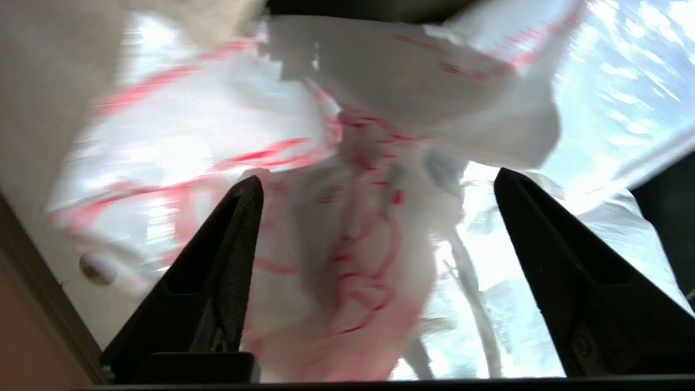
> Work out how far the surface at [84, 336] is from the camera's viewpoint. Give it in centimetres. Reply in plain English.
I'd estimate 58.4 centimetres.
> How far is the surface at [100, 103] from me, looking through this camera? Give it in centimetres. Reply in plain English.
Somewhere near 46.0 centimetres.
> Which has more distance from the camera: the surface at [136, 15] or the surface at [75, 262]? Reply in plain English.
The surface at [75, 262], I'd say.
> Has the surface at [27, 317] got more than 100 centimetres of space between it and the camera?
no
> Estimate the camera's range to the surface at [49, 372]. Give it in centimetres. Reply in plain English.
Roughly 53.8 centimetres from the viewpoint.
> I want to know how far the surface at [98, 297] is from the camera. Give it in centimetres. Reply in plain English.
Maybe 56.4 centimetres.
